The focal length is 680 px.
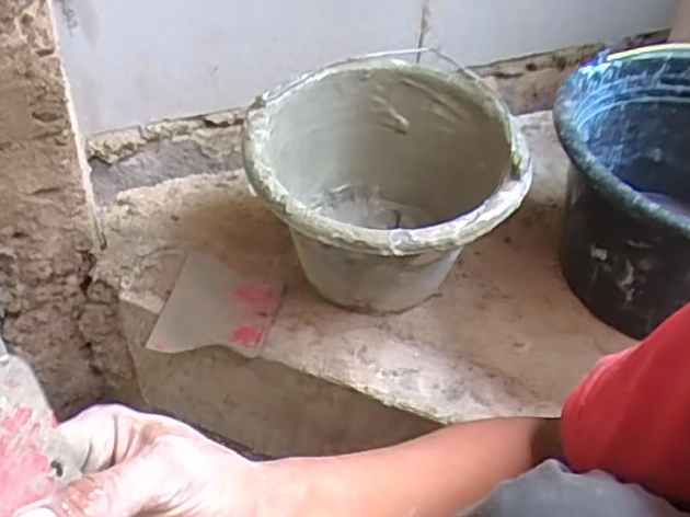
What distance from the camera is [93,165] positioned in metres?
0.860

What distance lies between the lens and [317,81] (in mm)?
669

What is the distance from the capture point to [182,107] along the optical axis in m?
0.896

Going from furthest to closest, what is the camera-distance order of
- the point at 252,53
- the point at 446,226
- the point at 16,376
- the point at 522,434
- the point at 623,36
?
the point at 623,36
the point at 252,53
the point at 446,226
the point at 522,434
the point at 16,376

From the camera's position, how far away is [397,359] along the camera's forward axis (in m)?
0.650

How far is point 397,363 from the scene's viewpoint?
0.648 metres

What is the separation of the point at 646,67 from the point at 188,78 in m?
0.532

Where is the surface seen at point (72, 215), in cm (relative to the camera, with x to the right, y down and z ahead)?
(-26.0, -4.1, 64.9)

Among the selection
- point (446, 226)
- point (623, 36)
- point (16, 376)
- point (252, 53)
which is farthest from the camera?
point (623, 36)

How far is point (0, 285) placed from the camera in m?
0.657

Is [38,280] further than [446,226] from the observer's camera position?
Yes

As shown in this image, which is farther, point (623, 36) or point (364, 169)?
point (623, 36)

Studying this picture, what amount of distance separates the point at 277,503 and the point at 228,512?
1.55 inches

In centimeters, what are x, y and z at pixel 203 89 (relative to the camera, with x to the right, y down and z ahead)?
(-18.2, -21.8, 87.4)

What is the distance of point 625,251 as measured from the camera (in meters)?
0.601

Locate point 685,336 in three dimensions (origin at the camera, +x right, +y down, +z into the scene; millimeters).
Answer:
(174, 40, 348)

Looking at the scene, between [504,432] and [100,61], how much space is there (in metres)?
0.641

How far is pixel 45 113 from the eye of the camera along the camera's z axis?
0.568 metres

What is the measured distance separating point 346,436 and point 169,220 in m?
0.301

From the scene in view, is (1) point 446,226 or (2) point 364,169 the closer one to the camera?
(1) point 446,226

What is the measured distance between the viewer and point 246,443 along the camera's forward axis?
77.6 centimetres

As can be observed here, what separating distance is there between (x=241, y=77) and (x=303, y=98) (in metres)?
0.251

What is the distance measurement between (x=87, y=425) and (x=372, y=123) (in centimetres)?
50.2
